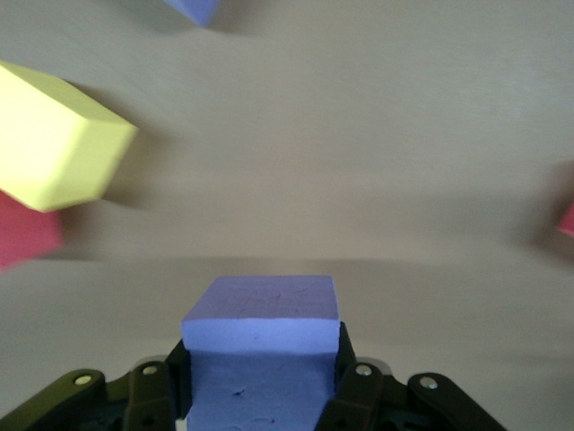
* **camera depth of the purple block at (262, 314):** 12.5 centimeters
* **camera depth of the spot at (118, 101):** 24.2 centimeters
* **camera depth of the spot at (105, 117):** 21.9 centimeters
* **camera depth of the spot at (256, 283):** 16.2 centimeters
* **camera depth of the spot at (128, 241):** 26.2 centimeters
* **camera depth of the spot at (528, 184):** 24.5 centimeters
